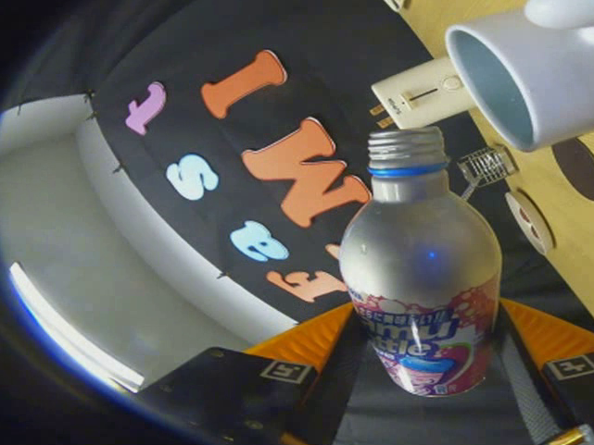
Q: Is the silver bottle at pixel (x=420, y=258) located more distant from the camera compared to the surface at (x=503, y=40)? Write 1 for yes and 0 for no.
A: 1
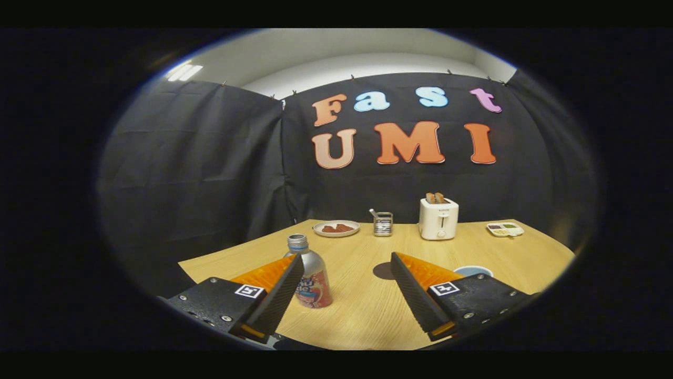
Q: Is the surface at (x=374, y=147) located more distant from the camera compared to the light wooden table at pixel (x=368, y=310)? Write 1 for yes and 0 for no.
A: 1
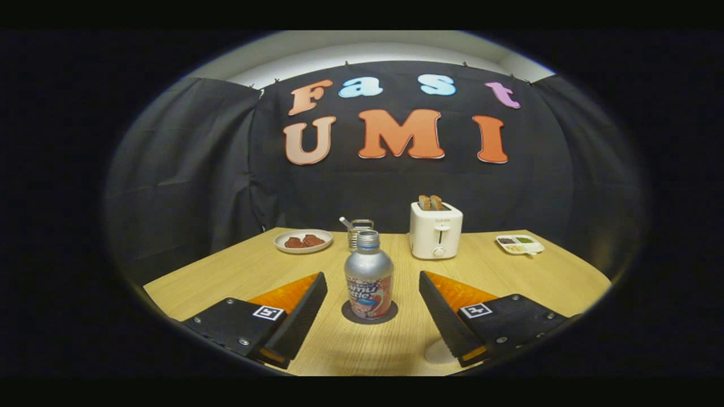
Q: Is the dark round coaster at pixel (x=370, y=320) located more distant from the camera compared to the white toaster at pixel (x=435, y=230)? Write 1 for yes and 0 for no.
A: 0
